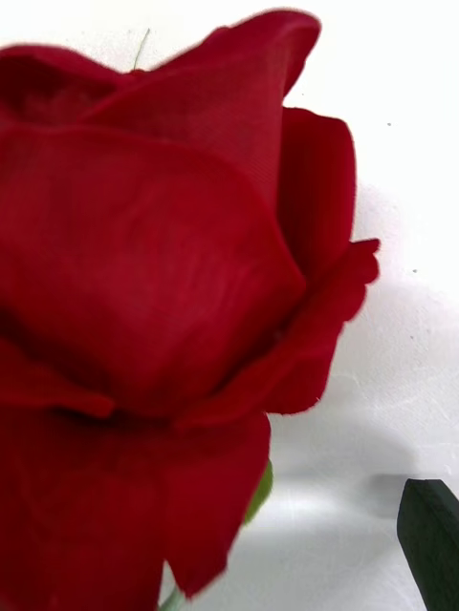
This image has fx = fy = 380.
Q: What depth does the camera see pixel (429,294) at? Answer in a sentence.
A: From the lens, pixel (429,294) is about 0.095 m away.
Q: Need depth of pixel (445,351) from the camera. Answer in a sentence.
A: From the lens, pixel (445,351) is about 0.096 m away.
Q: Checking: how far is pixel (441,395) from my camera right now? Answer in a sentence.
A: The distance from the camera to pixel (441,395) is 0.097 m.
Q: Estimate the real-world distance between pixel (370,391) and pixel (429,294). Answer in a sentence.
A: The straight-line distance between pixel (370,391) and pixel (429,294) is 0.029 m.
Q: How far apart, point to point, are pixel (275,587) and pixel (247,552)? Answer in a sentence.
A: The Euclidean distance from pixel (275,587) to pixel (247,552) measures 0.014 m.
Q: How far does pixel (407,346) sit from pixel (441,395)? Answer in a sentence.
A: Measured in 3D, the distance from pixel (441,395) to pixel (407,346) is 0.016 m.
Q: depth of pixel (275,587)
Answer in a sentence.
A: The camera is separated from pixel (275,587) by 0.112 m.
